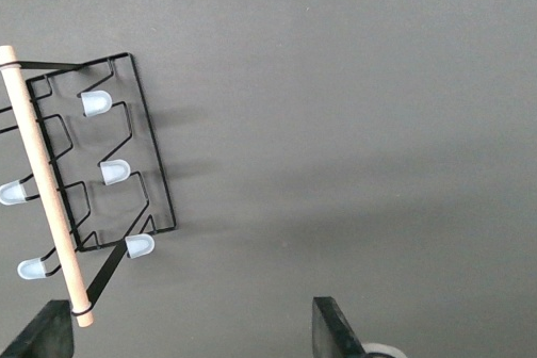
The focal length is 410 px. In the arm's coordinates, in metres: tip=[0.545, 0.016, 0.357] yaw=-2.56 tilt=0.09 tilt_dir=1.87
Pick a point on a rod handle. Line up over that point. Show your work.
Rod handle: at (44, 184)
Where the gripper would land: (218, 170)
Error right in the picture ≈ -0.140 m
Error up in the picture ≈ 0.022 m (measured parallel to the ground, though from here the point appears below the landing spot)
Picture right, in the arm's axes = (cos(yaw), sin(yaw)) = (cos(-2.56), sin(-2.56)) = (-0.836, -0.549)
Picture up, in the arm's axes = (-sin(yaw), cos(yaw)) = (0.549, -0.836)
Move = error right × picture right + error up × picture up = -0.140 × (-0.836, -0.549) + 0.022 × (0.549, -0.836) = (0.129, 0.058) m
New position = tip + move = (0.545, 0.016) + (0.129, 0.058) = (0.674, 0.074) m
Distance to move = √(0.129² + 0.058²) = 0.141 m
Lined up to begin with (within 0.02 m)? 0.141 ≥ 0.02, so no
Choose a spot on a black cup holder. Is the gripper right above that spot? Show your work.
Black cup holder: at (72, 177)
Where the gripper would land: (218, 170)
Error right in the picture ≈ -0.185 m
Error up in the picture ≈ -0.005 m
Picture right, in the arm's axes = (cos(yaw), sin(yaw)) = (cos(-2.56), sin(-2.56)) = (-0.836, -0.549)
Picture up, in the arm's axes = (-sin(yaw), cos(yaw)) = (0.549, -0.836)
Move = error right × picture right + error up × picture up = -0.185 × (-0.836, -0.549) + (-0.005) × (0.549, -0.836) = (0.152, 0.106) m
New position = tip + move = (0.545, 0.016) + (0.152, 0.106) = (0.697, 0.122) m
Distance to move = √(0.152² + 0.106²) = 0.185 m
Lined up (within 0.02 m)? 0.185 ≥ 0.02, so no
